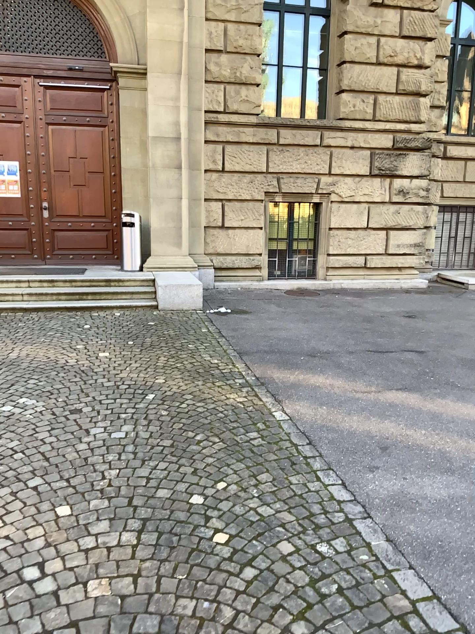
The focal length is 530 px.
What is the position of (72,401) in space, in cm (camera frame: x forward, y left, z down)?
(427, 134, 74)

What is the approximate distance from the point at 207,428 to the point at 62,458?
3.40 feet

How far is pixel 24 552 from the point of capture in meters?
2.50

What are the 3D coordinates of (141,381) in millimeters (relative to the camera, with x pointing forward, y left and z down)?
(4742, 861, 643)

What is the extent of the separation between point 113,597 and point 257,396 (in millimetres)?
2393

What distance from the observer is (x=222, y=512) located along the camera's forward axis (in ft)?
9.32

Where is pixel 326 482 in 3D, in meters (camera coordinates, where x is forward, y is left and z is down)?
(3.15, -0.54, 1.04)

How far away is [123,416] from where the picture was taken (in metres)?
4.03

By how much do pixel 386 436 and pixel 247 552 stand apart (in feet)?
5.38

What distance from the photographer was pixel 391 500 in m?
2.97

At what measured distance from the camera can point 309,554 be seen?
2.51 metres

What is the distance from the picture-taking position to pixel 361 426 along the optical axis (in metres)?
3.94

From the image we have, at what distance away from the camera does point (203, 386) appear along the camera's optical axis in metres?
4.66

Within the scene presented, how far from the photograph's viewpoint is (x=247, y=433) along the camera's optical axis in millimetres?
3803

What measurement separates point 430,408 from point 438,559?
1.92m

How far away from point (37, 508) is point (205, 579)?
108 cm

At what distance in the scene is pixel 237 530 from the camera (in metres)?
2.69
